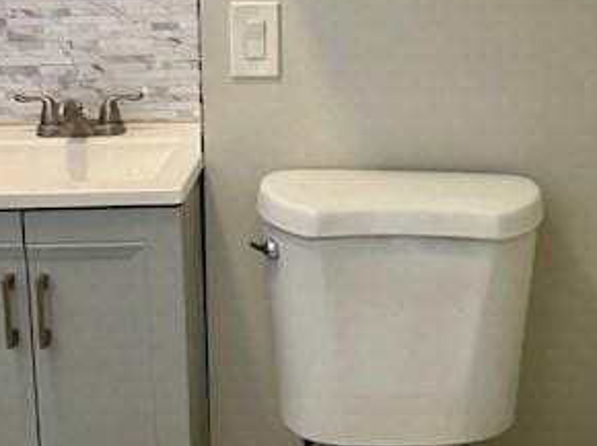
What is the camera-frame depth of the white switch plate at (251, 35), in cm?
173.9
